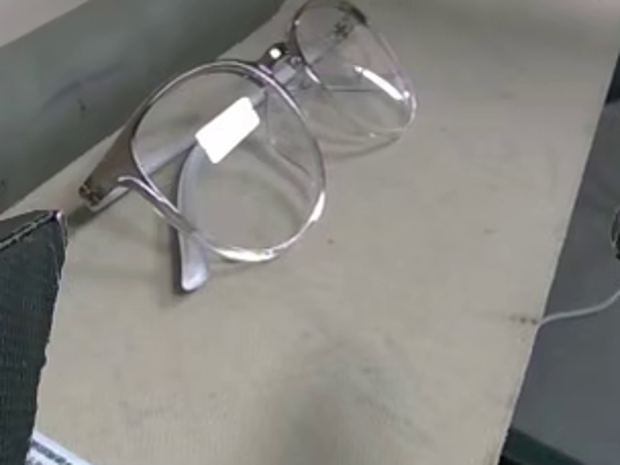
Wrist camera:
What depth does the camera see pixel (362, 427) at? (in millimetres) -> 146 mm
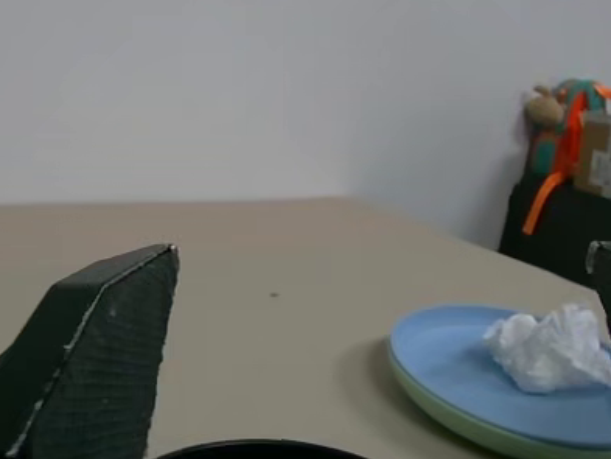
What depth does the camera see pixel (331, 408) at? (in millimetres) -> 358 mm
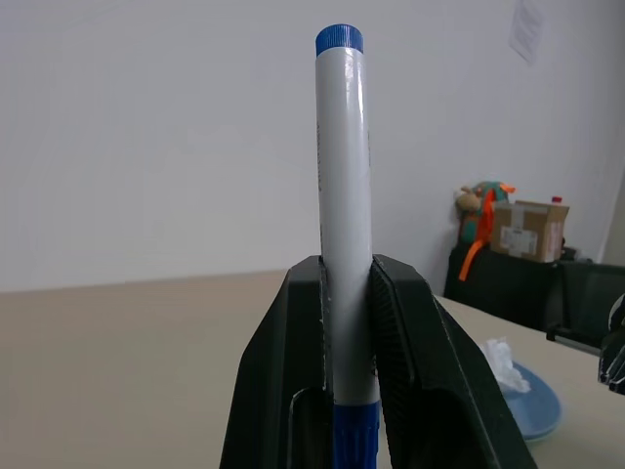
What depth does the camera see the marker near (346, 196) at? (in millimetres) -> 91 mm
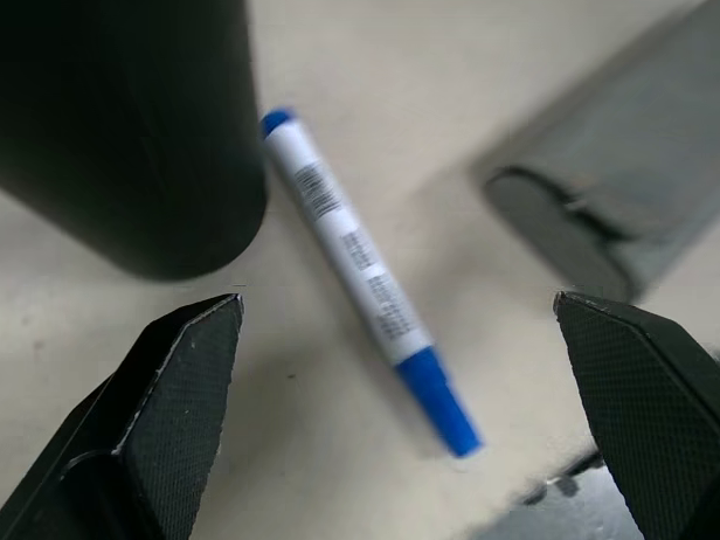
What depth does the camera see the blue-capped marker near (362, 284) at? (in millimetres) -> 147 mm
